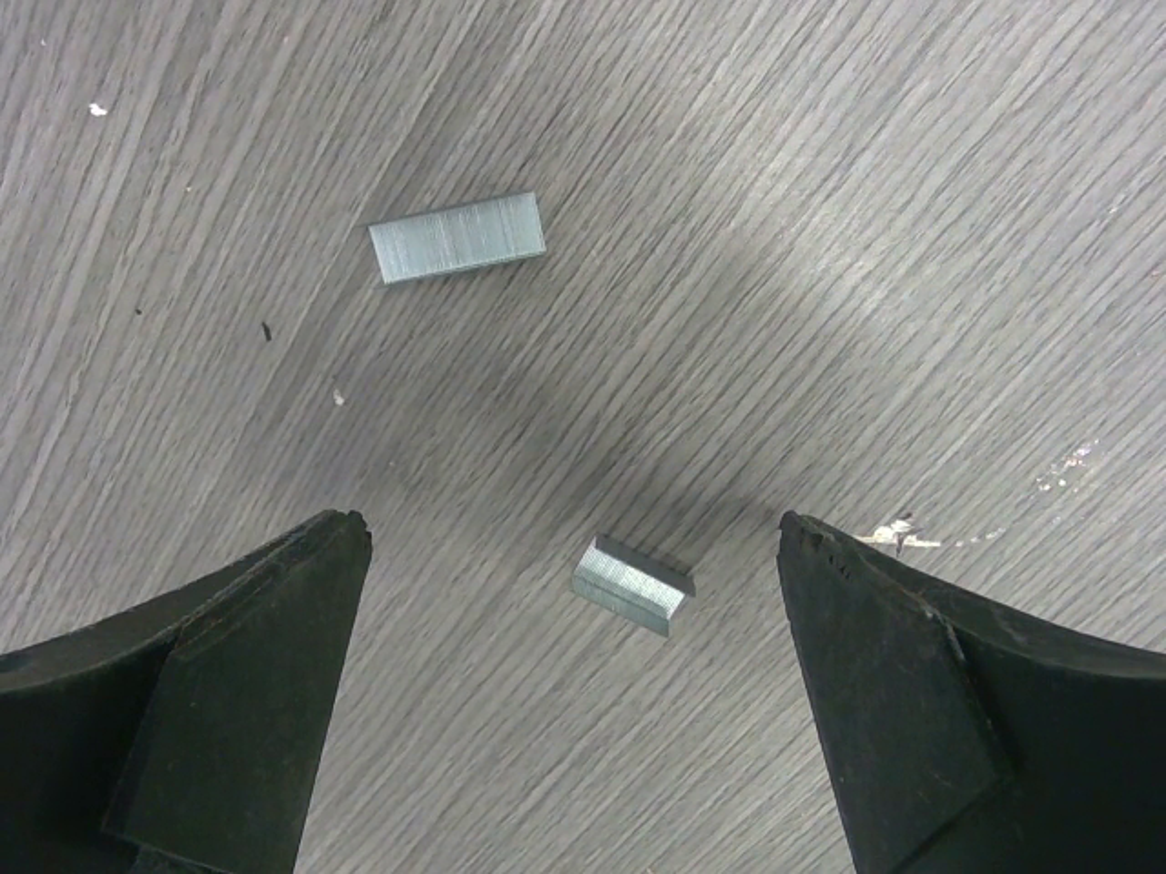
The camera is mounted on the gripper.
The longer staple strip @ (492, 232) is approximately 1.2 cm in width.
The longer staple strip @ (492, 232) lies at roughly 14.0 cm from the camera.
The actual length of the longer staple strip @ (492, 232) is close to 3.3 cm.
